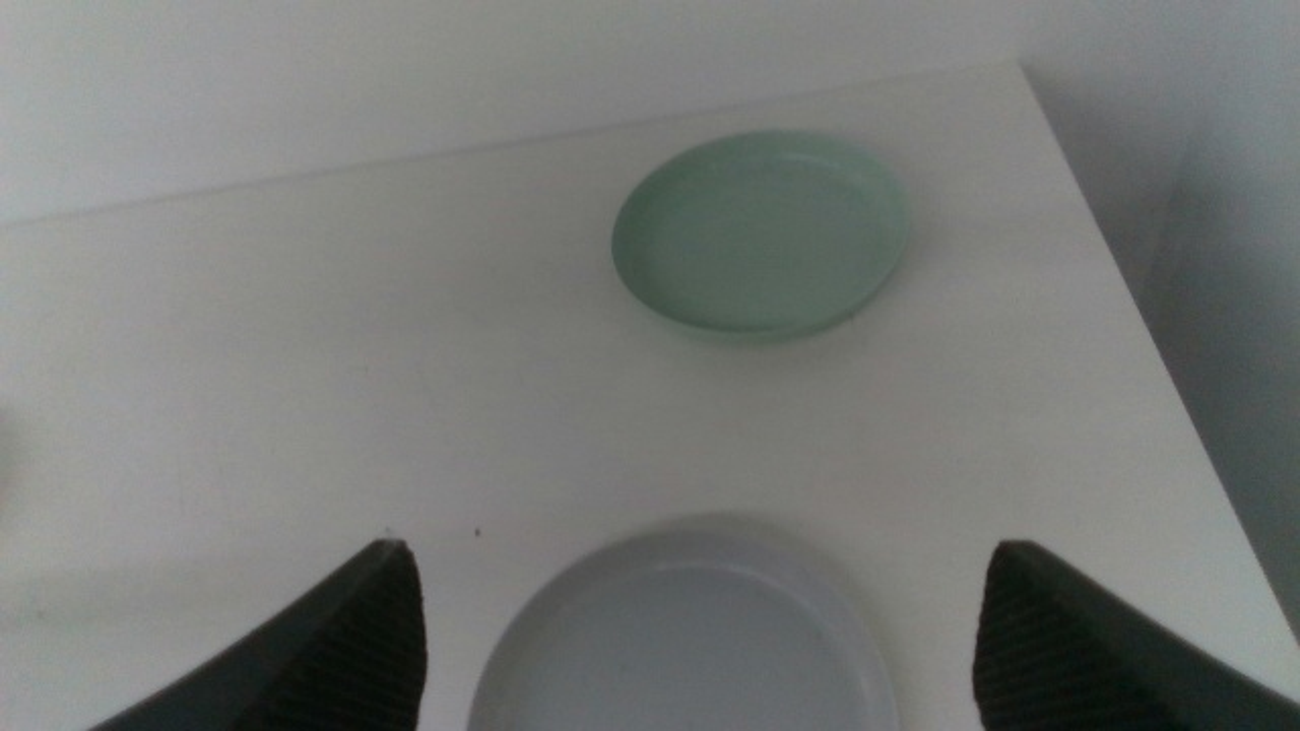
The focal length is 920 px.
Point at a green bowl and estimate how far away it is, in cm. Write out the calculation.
Location: (762, 230)
Edges: (614, 234), (908, 234)
Size in the image = 908 - 614 = 294 px
Real size ≈ 18.5 cm
Distance = focal length * real size / size in the image = 920 * 18.5 / 294 = 57.9 cm
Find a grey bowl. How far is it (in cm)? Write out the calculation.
Location: (683, 634)
Edges: (510, 624), (868, 624)
Size in the image = 868 - 510 = 358 px
Real size ≈ 16.1 cm
Distance = focal length * real size / size in the image = 920 * 16.1 / 358 = 41.4 cm
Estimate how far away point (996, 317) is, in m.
0.51
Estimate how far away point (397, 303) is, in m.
0.61
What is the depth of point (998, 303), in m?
0.52
